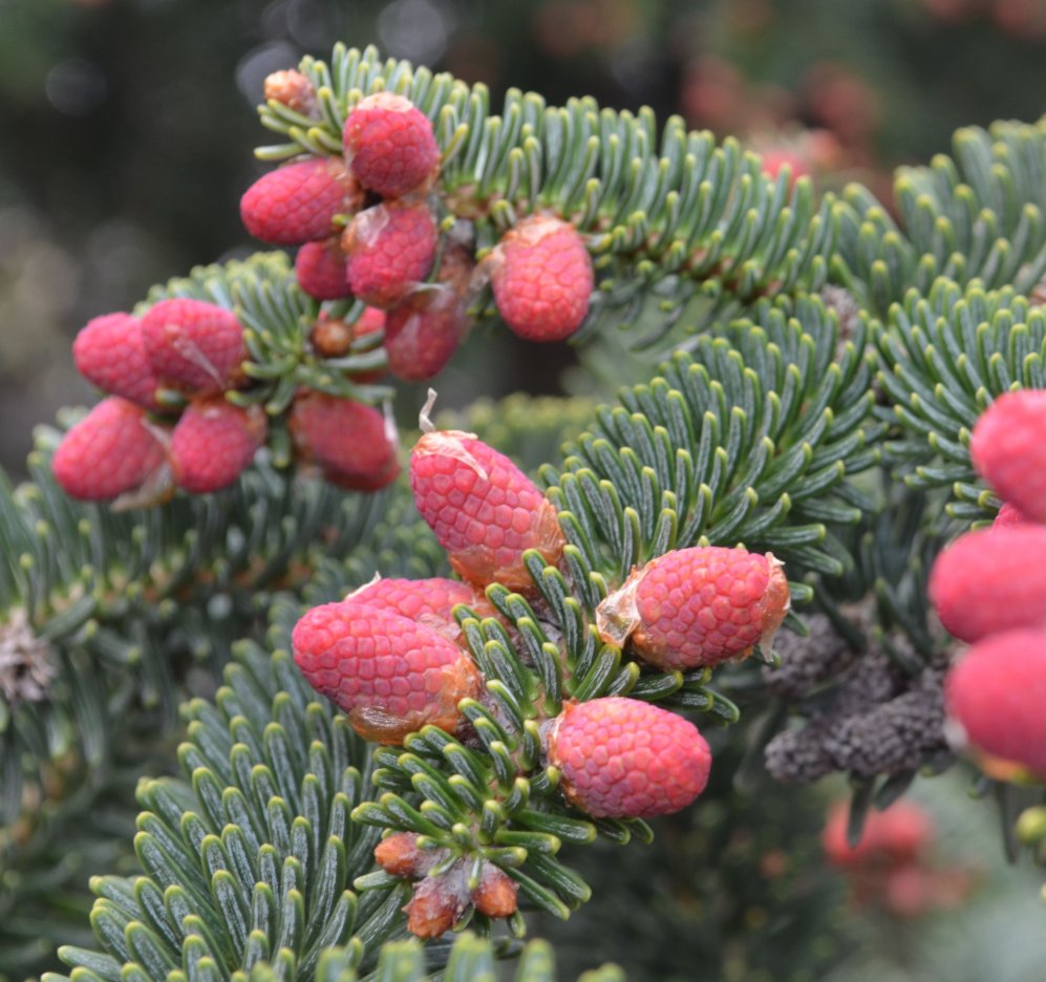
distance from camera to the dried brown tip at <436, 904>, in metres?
Estimated at 0.135 m.
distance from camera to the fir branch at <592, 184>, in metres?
Estimated at 0.166 m.
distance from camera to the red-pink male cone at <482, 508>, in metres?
Estimated at 0.142 m.
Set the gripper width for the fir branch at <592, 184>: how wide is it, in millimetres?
Something like 22 mm.
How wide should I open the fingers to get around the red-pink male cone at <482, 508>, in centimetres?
0.9 cm wide.
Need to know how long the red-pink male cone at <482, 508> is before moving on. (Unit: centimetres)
close to 1.6 cm
